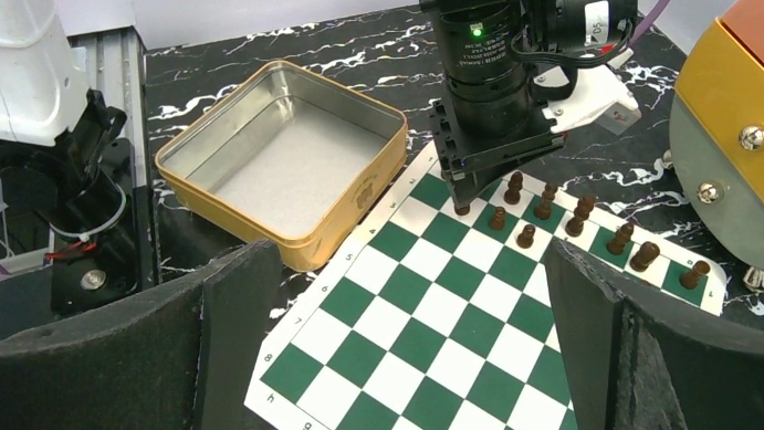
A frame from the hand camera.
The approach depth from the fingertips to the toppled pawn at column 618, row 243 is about 18 centimetres.
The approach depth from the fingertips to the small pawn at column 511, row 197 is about 23 centimetres.
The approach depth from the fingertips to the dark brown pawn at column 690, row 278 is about 14 centimetres.
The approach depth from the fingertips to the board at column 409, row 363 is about 7 centimetres.
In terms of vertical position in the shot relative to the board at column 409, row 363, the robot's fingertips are further up.
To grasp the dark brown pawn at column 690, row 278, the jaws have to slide right.
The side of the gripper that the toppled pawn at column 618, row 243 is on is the right.
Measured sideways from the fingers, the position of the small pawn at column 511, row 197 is 9 centimetres to the right.
